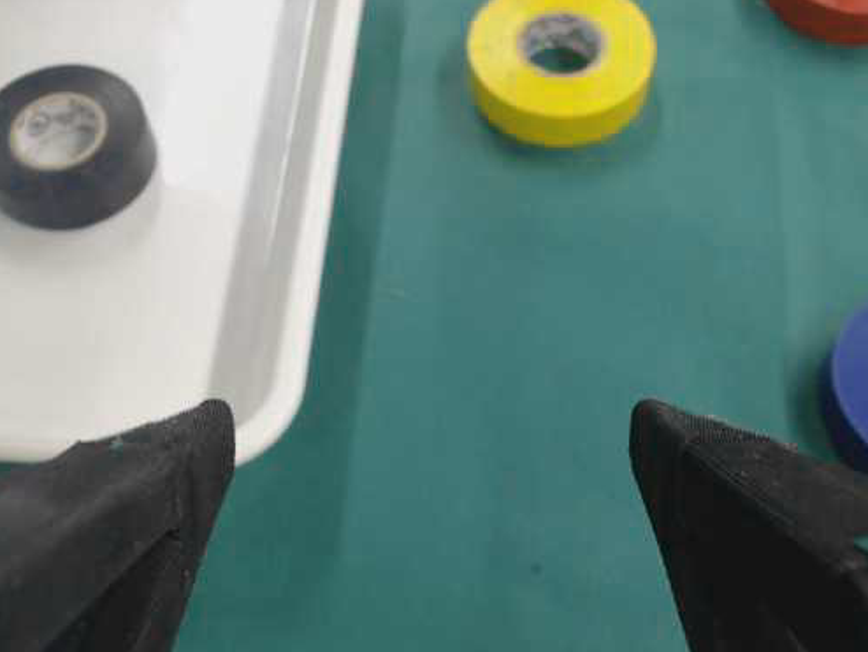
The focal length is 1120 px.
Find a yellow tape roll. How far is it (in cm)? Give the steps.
Location: (559, 48)
Edges: (470, 62), (654, 62)
Apparent size = 654 - 470 = 184 px
Real size ≈ 7.3 cm
Distance = focal length * real size / apparent size = 1120 * 7.3 / 184 = 44.4 cm
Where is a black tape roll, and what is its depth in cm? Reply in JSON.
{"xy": [64, 144], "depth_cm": 44.6}
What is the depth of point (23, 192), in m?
0.415
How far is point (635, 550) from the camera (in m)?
0.370
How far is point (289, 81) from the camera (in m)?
0.465
